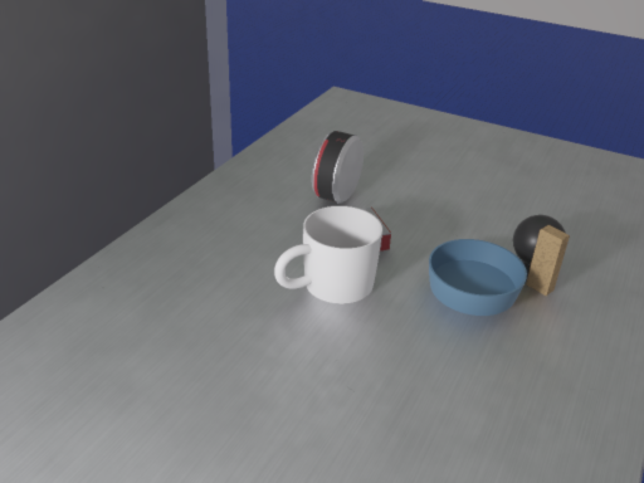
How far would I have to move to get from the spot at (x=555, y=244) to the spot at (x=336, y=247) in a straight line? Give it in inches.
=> 8.8 inches
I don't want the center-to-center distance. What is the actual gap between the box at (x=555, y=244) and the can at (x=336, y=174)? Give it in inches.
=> 9.3 inches
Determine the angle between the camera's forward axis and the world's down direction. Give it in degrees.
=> 56°
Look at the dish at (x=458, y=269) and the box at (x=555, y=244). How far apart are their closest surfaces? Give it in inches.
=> 0.4 inches
